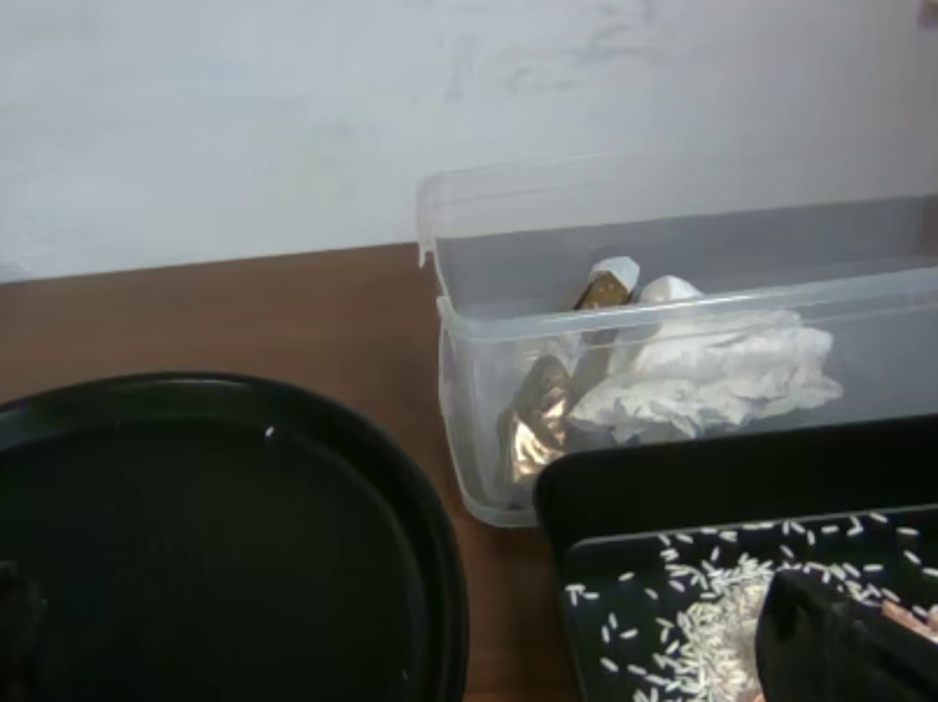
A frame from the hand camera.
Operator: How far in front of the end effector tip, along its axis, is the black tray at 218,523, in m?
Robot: Something like 0.215 m.
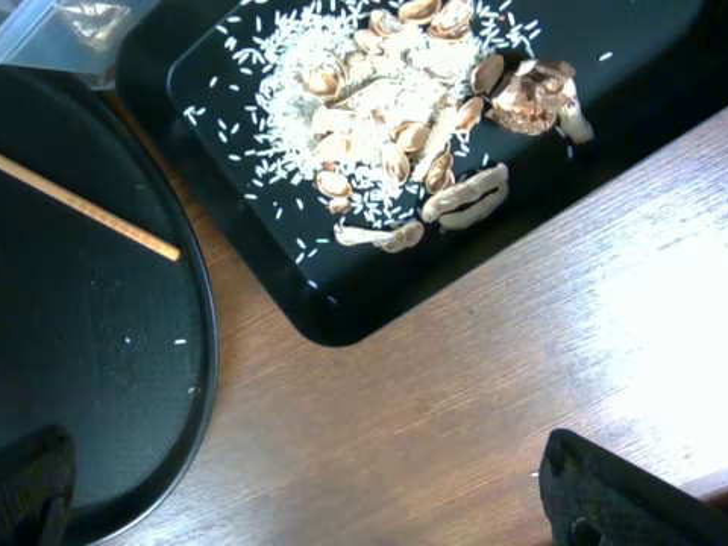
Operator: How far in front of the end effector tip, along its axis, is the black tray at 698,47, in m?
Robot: Something like 0.187 m.
